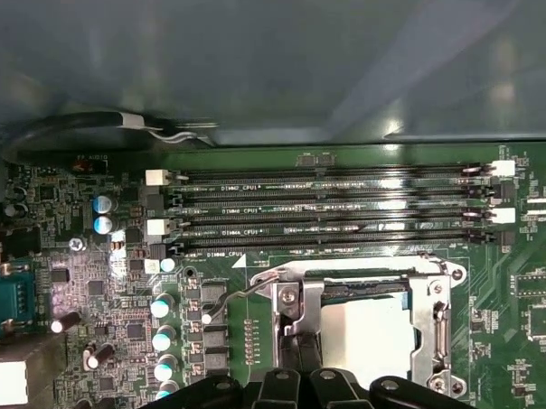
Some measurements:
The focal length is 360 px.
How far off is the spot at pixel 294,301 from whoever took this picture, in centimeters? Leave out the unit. 16.3
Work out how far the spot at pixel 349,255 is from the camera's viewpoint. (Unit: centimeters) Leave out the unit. 16.7
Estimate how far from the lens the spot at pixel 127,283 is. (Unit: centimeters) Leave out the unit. 16.4
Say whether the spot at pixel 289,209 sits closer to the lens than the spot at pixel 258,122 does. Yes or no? no
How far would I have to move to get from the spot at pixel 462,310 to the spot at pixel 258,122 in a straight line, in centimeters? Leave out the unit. 13.3
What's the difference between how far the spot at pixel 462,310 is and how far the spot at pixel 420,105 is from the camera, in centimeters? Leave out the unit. 6.5
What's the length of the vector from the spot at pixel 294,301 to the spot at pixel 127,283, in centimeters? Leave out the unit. 7.7
